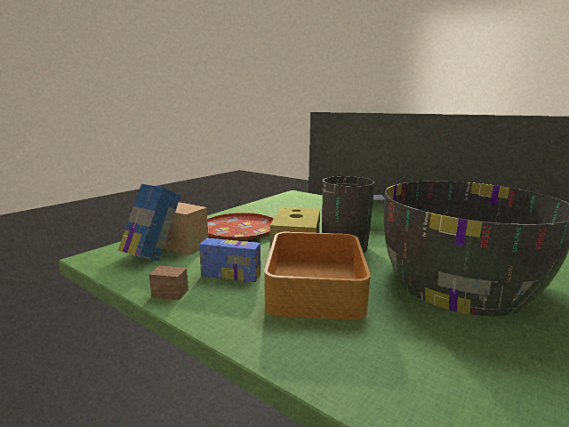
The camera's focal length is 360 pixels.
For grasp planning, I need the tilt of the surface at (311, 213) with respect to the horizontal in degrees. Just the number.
0
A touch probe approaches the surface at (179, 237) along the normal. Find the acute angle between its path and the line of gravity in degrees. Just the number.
90
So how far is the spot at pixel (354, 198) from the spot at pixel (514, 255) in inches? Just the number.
10.6
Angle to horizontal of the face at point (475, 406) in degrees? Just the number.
0
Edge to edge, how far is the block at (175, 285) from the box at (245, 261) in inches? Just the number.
1.8
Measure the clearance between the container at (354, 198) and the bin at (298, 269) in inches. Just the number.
1.4
